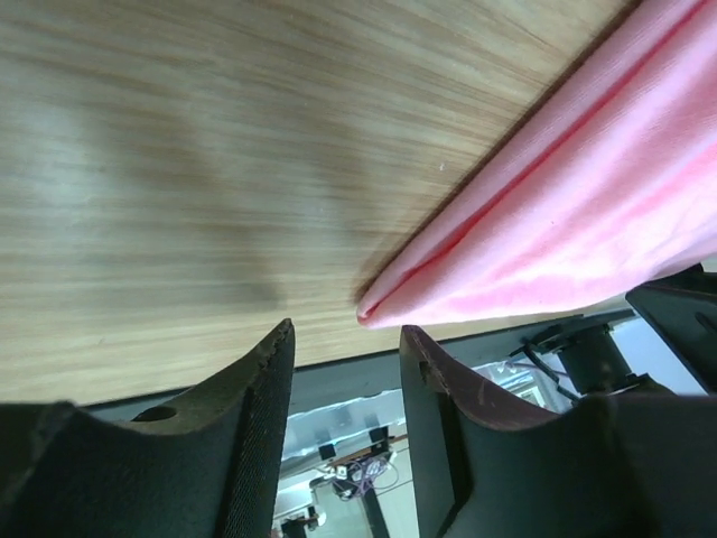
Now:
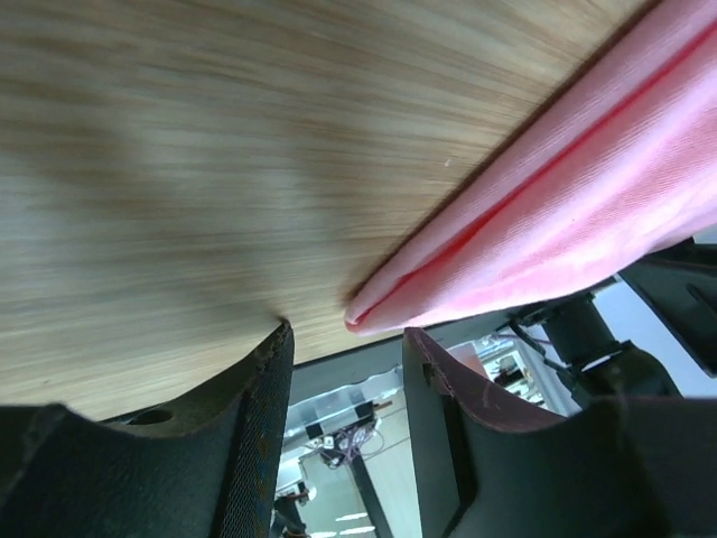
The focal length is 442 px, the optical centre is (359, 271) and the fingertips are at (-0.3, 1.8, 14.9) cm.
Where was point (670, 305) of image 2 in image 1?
[679, 333]
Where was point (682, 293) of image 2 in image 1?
[692, 321]
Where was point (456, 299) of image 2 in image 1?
[456, 297]
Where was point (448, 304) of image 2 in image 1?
[449, 301]
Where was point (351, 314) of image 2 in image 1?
[362, 307]
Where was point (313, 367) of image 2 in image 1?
[325, 369]
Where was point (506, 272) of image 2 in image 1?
[499, 272]
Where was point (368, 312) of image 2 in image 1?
[376, 305]
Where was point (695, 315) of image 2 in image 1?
[704, 343]
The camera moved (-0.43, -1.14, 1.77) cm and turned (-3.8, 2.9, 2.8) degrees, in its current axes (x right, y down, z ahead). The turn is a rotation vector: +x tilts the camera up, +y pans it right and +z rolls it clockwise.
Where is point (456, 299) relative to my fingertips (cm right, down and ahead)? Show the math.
Match in image 1: (456, 297)
Lens distortion: small
With the camera's turn undone = (456, 297) rotated by (3.8, -2.9, -2.8) degrees = (433, 263)
Shift in y = 263 - 299 = -36 px
Pixels from centre = 263 - 271 = -8 px
Depth = (focal length * move down - pixels from centre * move ahead) / shift = (442 * (-1.14) - (-8) * 1.77) / (-36) = (-503.88 - (-14.16)) / (-36) = -489.72 / (-36) = 13.6 cm
Right of the camera = (x - centre x) * depth / focal length = (456 - 359) * 13.6 / 442 = 3.0 cm
Down from the camera = (y - centre y) * depth / focal length = (299 - 271) * 13.6 / 442 = 0.9 cm
From the fingertips = (right, down, depth) - fingertips = (3.0, 0.9, 13.6) - (-0.3, 1.8, 14.9) = (3.3, -0.9, -1.3) cm
Between the fingers? maybe
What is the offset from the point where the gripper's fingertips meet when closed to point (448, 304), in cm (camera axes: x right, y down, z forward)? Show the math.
Match in image 1: (449, 301)
Lens distortion: small
With the camera's turn undone = (449, 301) rotated by (3.8, -2.9, -2.8) degrees = (426, 268)
Shift in y = 268 - 304 = -36 px
Pixels from centre = 268 - 271 = -3 px
Depth = (focal length * move down - pixels from centre * move ahead) / shift = (442 * (-1.14) - (-3) * 1.77) / (-36) = (-503.88 - (-5.31)) / (-36) = -498.57 / (-36) = 13.8 cm
Right of the camera = (x - centre x) * depth / focal length = (448 - 359) * 13.8 / 442 = 2.8 cm
Down from the camera = (y - centre y) * depth / focal length = (304 - 271) * 13.8 / 442 = 1.0 cm
From the fingertips = (right, down, depth) - fingertips = (2.8, 1.0, 13.8) - (-0.3, 1.8, 14.9) = (3.1, -0.8, -1.1) cm
Between the fingers? maybe
